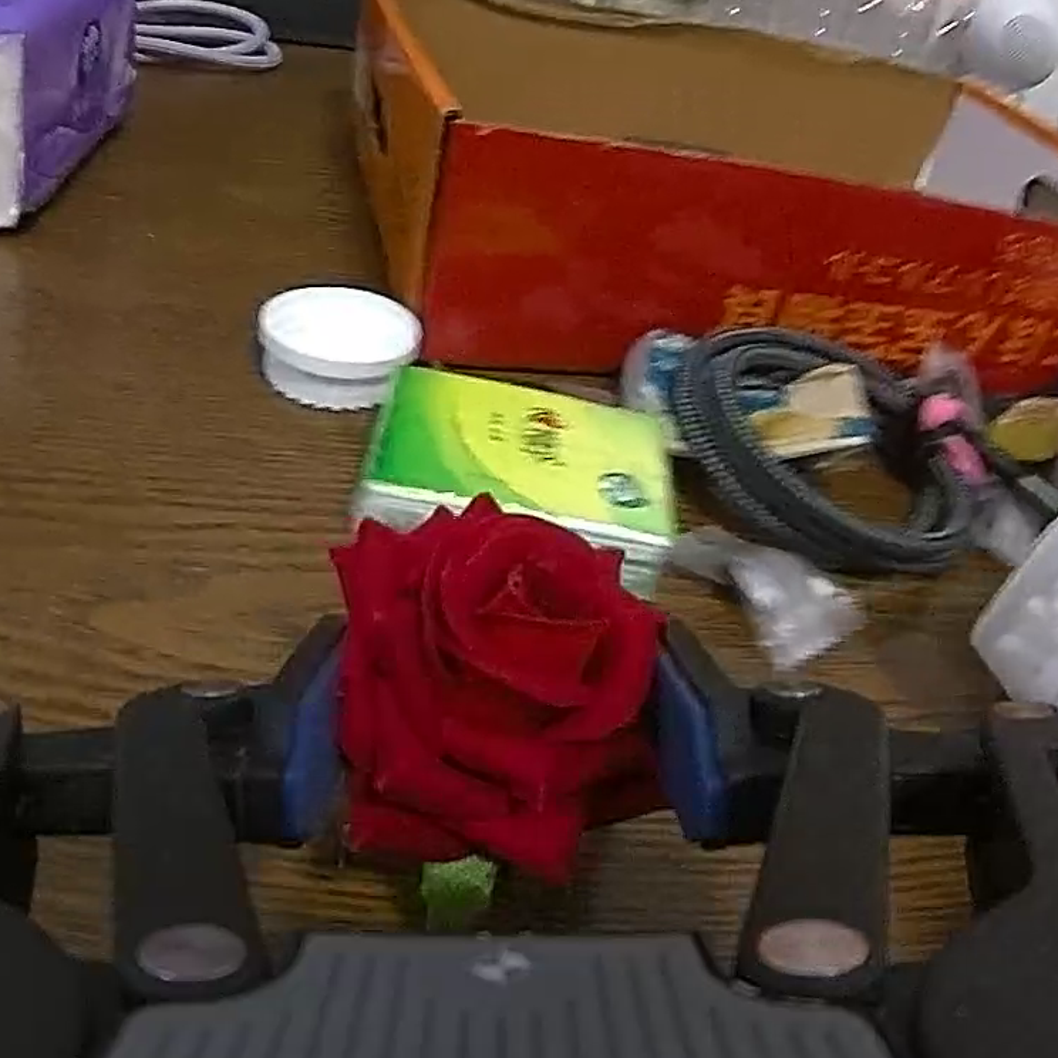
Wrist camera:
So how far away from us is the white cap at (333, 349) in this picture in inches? Around 10.3 in.
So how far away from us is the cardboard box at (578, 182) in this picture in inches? Around 10.7 in.
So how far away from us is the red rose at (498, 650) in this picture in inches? Around 5.2 in.
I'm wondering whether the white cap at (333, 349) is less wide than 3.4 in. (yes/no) yes
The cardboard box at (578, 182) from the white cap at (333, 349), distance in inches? It's about 3.0 in.
